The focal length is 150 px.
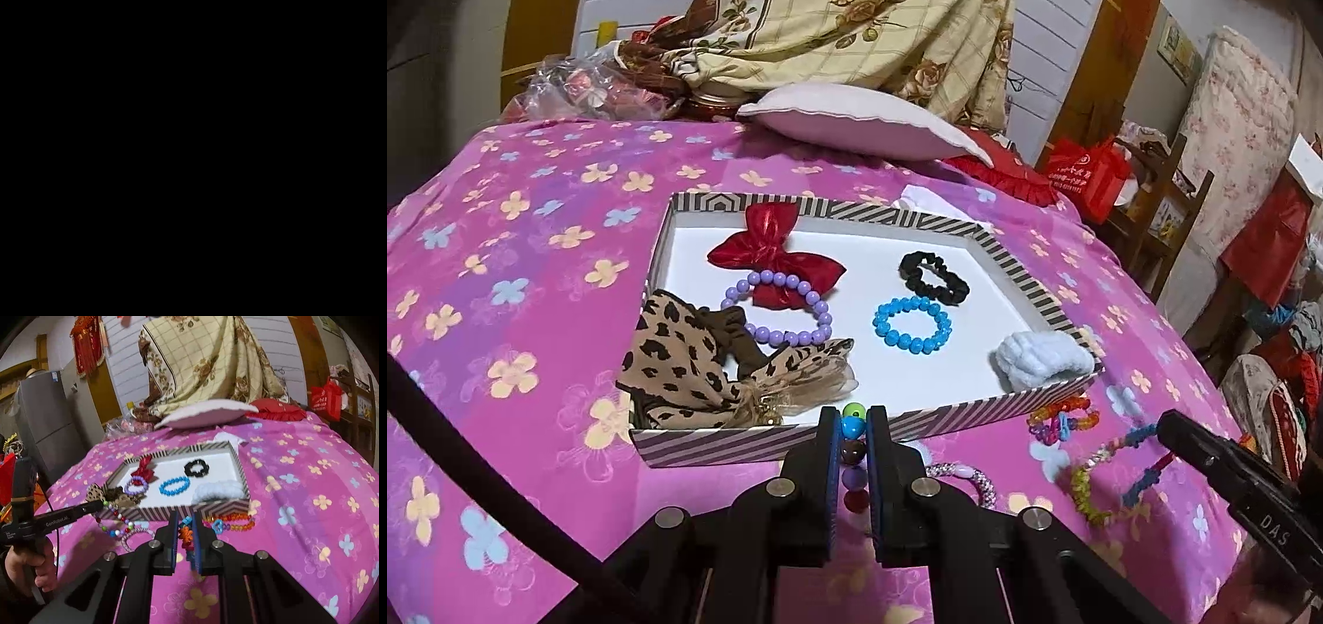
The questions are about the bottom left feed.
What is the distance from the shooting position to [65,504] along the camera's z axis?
1.175ft

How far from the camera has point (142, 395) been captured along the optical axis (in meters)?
1.17

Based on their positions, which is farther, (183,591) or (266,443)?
(266,443)

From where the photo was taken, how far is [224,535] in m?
0.19

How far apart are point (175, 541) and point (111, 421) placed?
1.12 meters

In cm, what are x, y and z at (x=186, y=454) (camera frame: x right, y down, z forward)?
(-0.7, -4.3, 41.6)

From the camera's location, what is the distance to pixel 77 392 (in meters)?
1.21

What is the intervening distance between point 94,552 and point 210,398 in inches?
36.25

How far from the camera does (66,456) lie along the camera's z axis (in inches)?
42.14

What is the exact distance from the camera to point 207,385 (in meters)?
0.87

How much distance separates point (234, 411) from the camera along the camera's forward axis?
532mm

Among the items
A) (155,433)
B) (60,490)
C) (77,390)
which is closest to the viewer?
(60,490)

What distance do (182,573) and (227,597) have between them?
0.14 metres

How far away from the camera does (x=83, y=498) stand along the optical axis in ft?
1.22

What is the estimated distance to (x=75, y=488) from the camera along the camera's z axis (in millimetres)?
444

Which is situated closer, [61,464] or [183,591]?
[183,591]

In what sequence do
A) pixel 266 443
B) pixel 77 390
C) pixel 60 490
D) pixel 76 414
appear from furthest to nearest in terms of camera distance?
1. pixel 76 414
2. pixel 77 390
3. pixel 60 490
4. pixel 266 443

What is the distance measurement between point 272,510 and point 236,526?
71 mm

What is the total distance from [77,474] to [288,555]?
82.0 centimetres

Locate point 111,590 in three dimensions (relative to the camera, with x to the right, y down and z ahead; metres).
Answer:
(-0.034, 0.054, 0.041)

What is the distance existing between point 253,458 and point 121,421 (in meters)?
1.09

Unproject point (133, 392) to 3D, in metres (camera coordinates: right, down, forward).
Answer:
(-0.522, -0.743, 1.167)

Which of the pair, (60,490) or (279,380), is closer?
(60,490)
